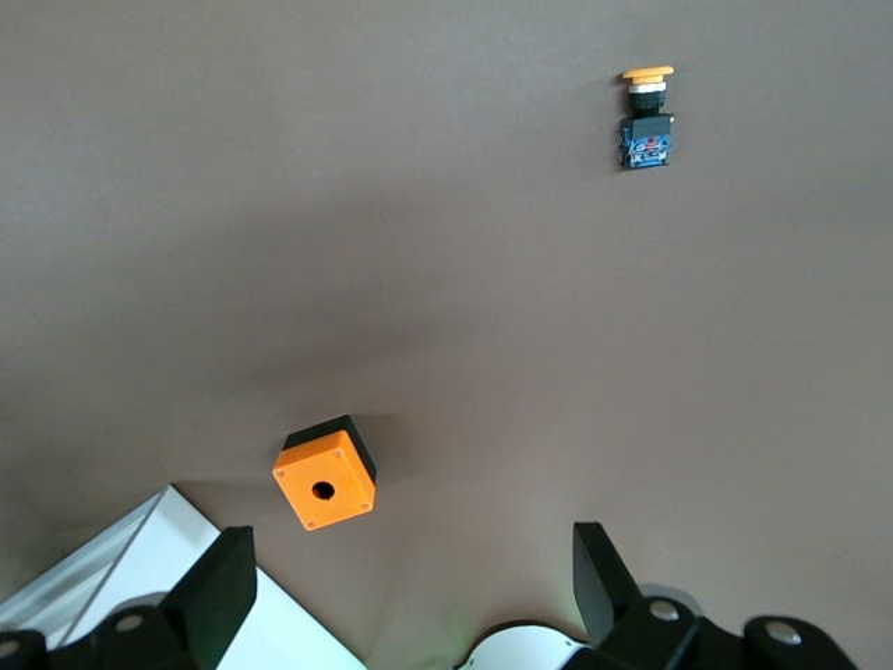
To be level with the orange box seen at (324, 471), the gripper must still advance 334 mm.
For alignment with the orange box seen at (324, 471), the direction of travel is left.
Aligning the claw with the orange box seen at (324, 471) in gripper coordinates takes 104 mm to the left and 105 mm down.
